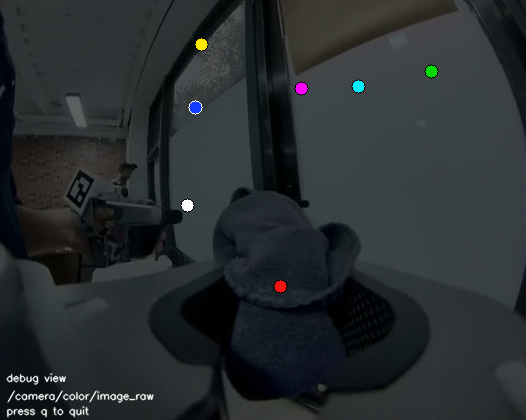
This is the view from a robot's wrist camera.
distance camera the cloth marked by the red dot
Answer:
6.9 cm or so.
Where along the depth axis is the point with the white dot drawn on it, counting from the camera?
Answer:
Its depth is about 148.6 cm.
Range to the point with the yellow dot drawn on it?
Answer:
It's about 110.2 cm away.
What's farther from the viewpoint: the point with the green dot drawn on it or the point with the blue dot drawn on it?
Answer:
The point with the blue dot drawn on it is more distant.
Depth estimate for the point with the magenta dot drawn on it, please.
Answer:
The depth is 52.4 cm.
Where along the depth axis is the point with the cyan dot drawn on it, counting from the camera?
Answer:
Maybe 38.3 cm.
